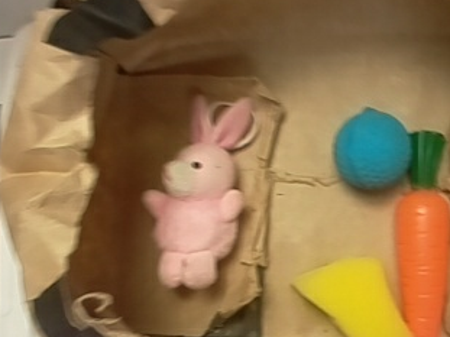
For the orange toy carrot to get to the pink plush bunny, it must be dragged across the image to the left.
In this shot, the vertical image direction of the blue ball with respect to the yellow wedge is up.
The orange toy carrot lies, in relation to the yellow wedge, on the right side of it in the image.
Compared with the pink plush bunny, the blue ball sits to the right in the photo.
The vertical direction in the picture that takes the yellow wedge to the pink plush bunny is up.
